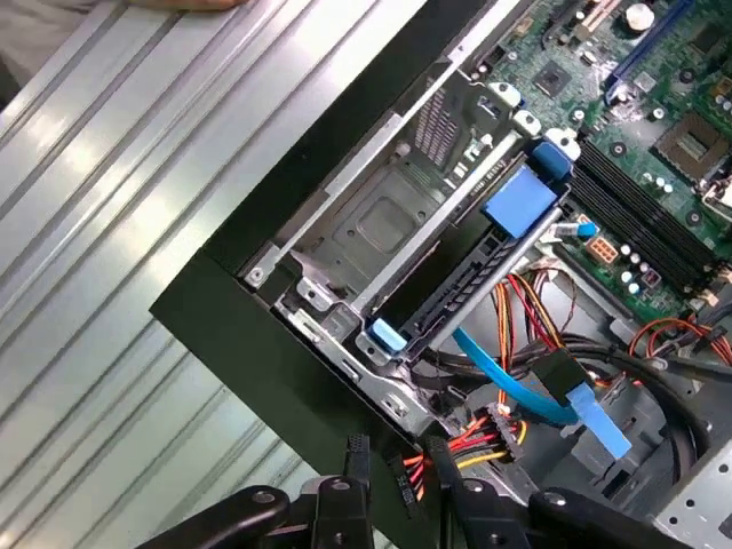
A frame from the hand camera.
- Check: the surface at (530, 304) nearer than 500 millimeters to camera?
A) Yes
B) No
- A) Yes
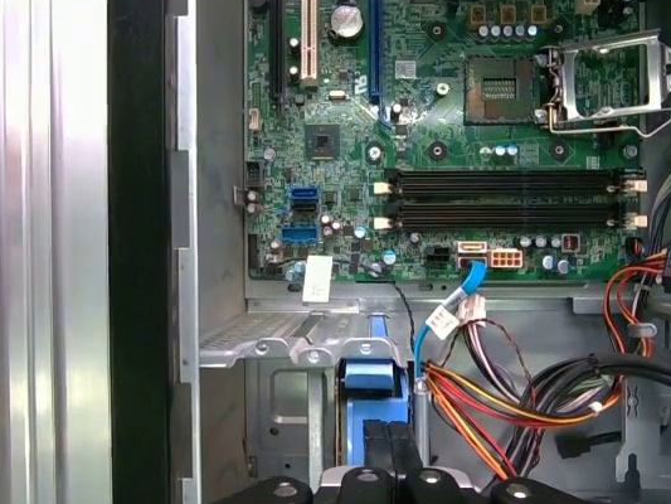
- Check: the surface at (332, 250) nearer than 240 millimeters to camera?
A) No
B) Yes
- A) No
